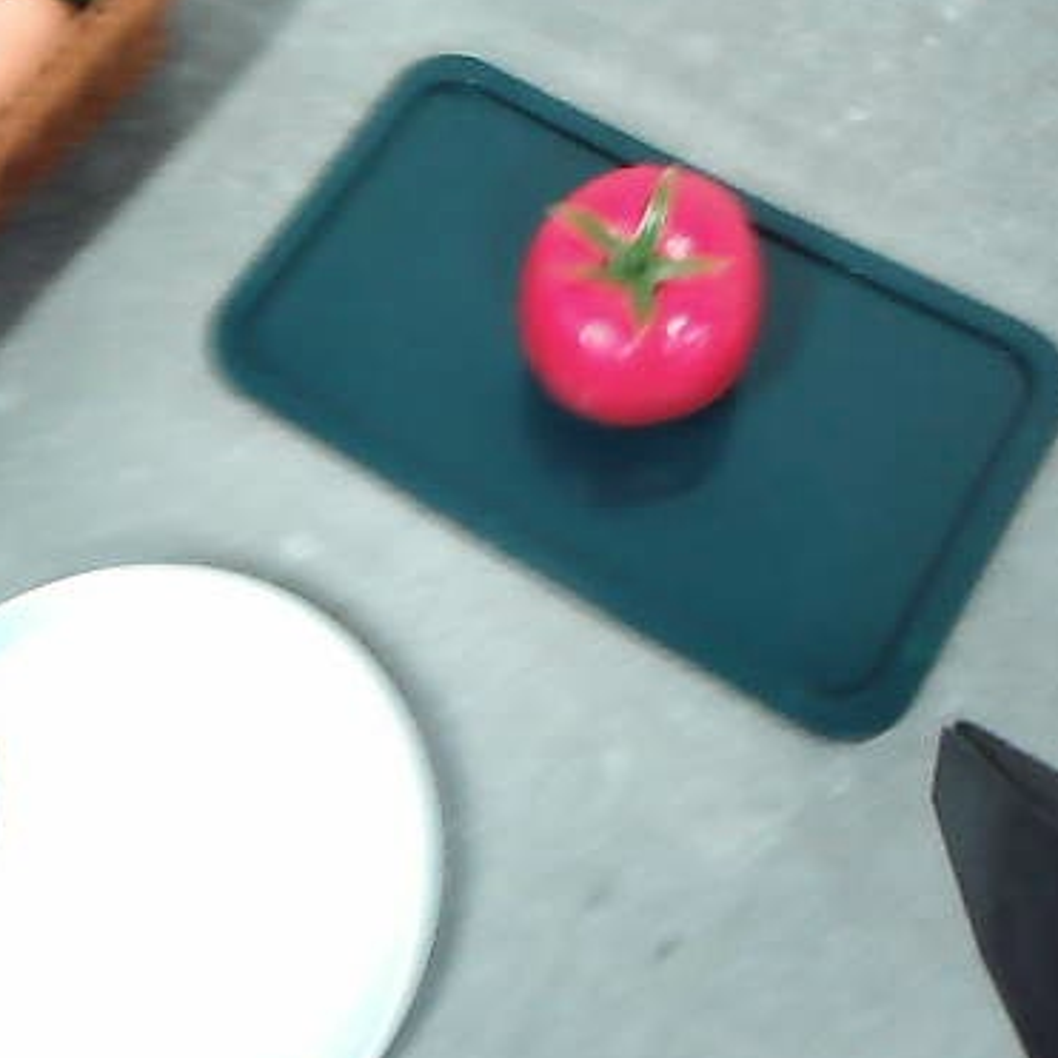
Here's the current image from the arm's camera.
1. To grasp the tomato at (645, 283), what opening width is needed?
~0.074 m.
